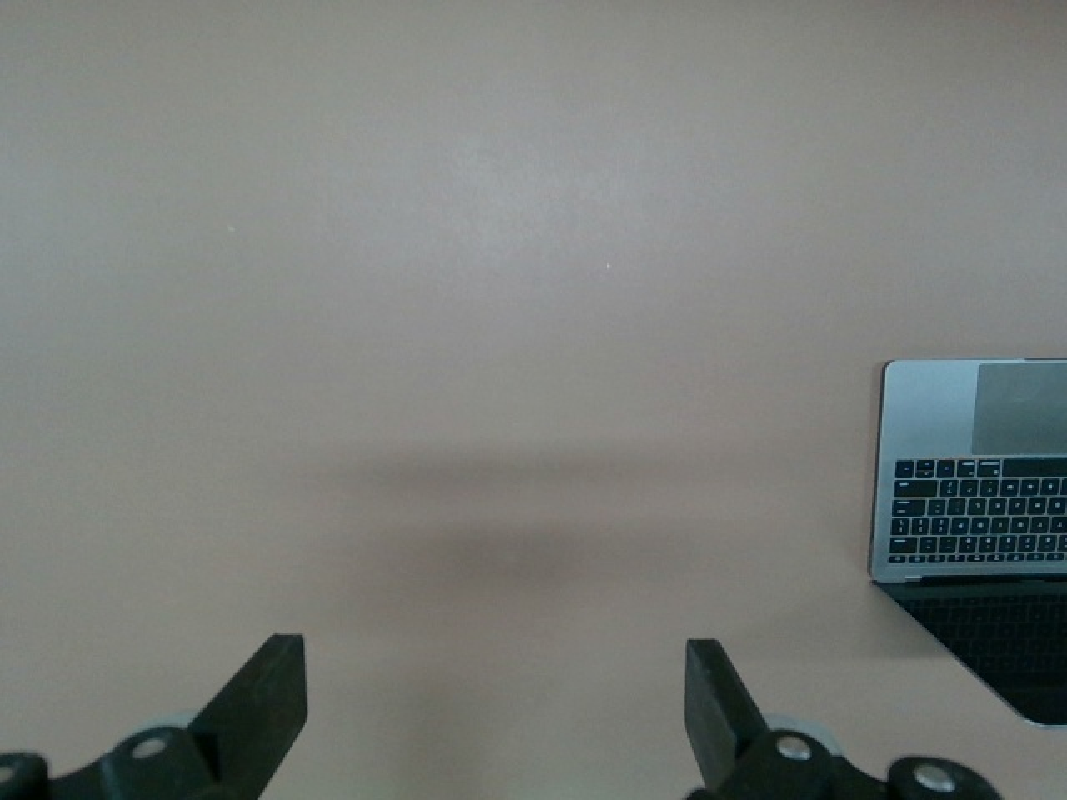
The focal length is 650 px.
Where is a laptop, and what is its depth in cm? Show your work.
Position in the image: (969, 524)
Opposite edges: (967, 360), (967, 667)
Size in pixels = 667 - 360 = 307 px
True size ≈ 26.5 cm
Distance = focal length × true size / size in pixels = 650 × 26.5 / 307 = 56.1 cm
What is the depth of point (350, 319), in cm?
57.3
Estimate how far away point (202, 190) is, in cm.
55.5
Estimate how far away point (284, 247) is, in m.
0.563
